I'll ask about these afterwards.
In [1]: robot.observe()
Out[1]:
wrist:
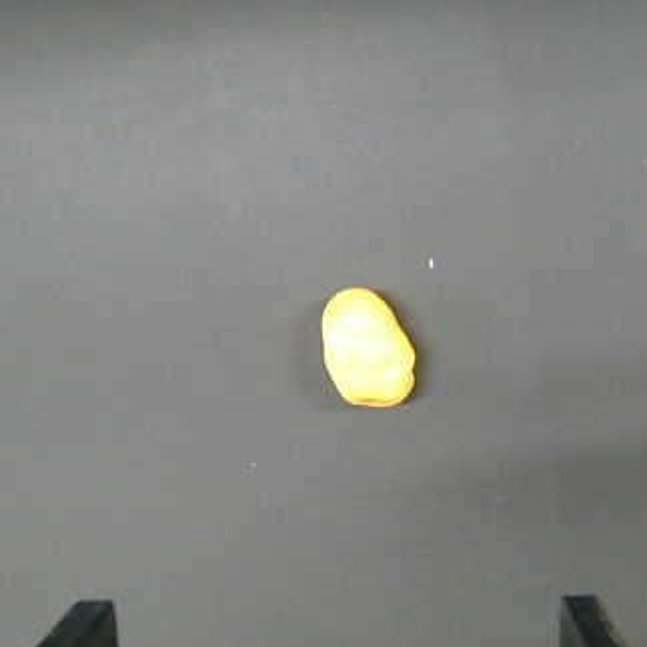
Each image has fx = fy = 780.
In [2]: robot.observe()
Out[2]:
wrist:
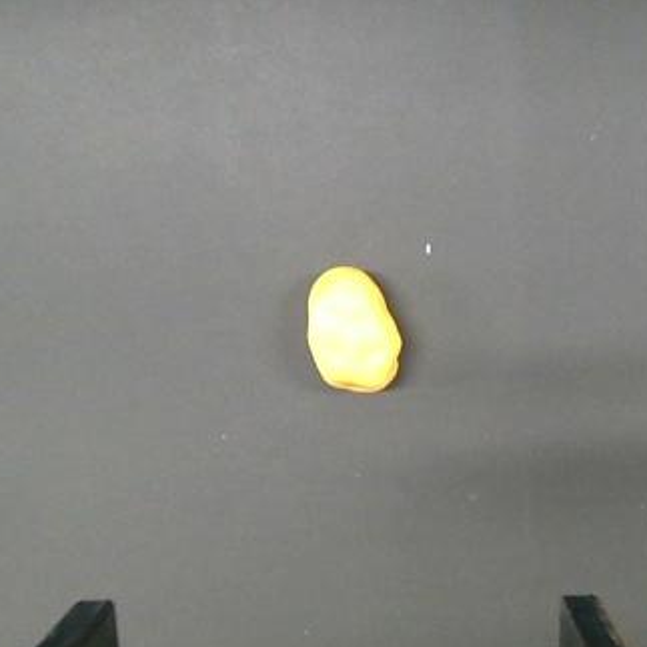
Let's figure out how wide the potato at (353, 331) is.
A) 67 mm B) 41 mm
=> A)
